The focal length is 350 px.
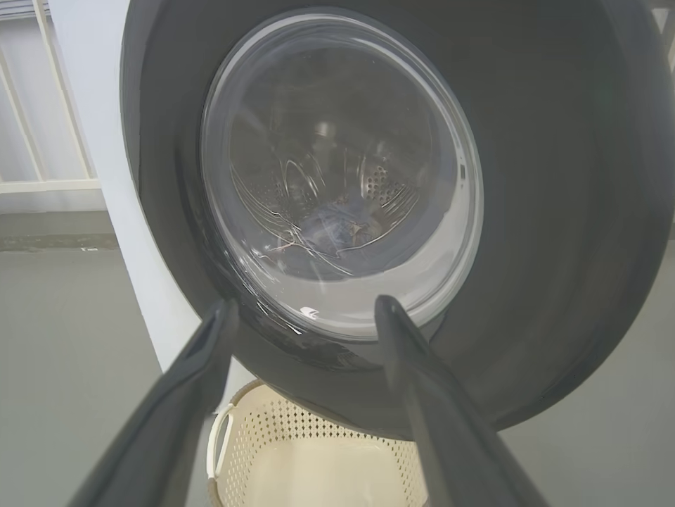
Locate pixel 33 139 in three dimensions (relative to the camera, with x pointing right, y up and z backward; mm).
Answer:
(-929, 350, -962)

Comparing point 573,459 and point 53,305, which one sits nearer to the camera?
point 573,459

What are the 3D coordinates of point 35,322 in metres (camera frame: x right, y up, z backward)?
(-0.764, -0.175, -0.811)

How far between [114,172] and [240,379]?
0.366m

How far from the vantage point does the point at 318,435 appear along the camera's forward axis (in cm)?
58.7

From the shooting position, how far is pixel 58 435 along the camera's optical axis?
1.891 feet

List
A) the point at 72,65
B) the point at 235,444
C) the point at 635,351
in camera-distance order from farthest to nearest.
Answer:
1. the point at 635,351
2. the point at 235,444
3. the point at 72,65

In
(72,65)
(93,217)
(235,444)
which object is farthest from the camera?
(93,217)

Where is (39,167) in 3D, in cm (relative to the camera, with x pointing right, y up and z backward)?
(-94.3, 27.1, -100.5)

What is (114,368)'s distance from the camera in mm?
711

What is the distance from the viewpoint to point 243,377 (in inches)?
22.10

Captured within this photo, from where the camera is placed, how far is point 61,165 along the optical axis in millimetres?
1008

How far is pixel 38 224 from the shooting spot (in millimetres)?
1095

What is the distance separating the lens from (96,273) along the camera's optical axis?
0.999m

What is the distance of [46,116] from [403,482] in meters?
1.281

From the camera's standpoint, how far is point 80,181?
3.388ft

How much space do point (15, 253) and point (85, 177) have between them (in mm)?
401

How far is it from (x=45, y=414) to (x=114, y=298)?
1.144 ft

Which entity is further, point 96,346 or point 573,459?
point 96,346

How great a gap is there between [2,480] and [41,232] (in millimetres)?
836

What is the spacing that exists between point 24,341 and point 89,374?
9.01 inches

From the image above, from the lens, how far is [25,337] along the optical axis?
768 mm
